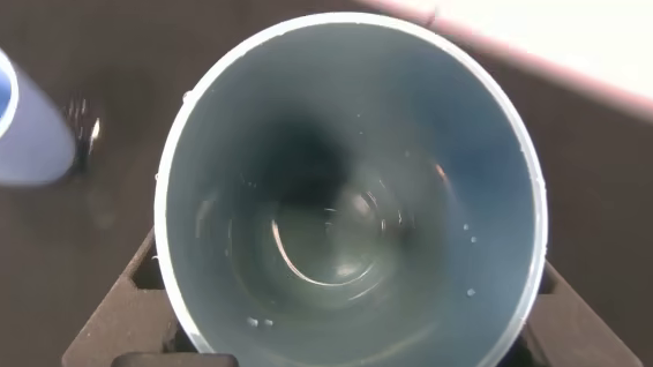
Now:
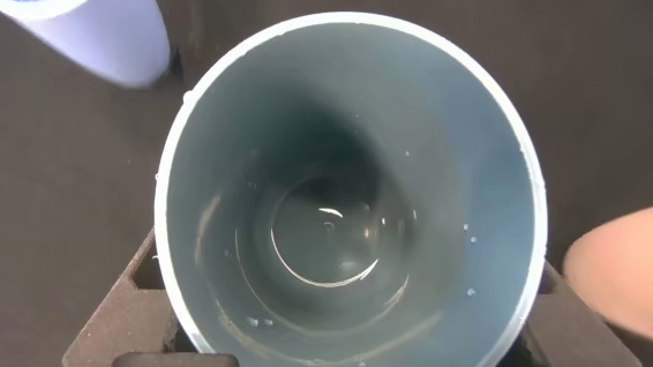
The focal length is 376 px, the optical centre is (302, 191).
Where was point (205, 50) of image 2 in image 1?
[109, 149]
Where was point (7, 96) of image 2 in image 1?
out of view
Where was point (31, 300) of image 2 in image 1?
out of view
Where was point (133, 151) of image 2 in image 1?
[34, 246]
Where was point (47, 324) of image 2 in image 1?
out of view
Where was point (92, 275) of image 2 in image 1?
out of view
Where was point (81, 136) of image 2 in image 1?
out of view
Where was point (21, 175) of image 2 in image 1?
out of view
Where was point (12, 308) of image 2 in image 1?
out of view
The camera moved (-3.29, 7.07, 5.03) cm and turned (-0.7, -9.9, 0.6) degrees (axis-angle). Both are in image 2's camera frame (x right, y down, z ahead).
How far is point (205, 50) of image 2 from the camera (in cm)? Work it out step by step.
Match in image 1: (109, 149)
Lens distortion: small
Corrected for the turn = (109, 149) rotated by (0.7, 9.9, -0.6) degrees = (184, 149)
Shift in y = 149 - 50 = 99 px
Pixels from centre = 149 - 191 = -42 px
Depth = (focal length * move down - pixels from centre * move ahead) / shift = (376 * 7.07 - (-42) * 5.03) / 99 = (2658.32 - (-211.26)) / 99 = 2869.58 / 99 = 29.0 cm
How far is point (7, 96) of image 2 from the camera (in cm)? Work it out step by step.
Match in image 1: out of view, so can't triangulate
Depth by eye ~ 28.8 cm
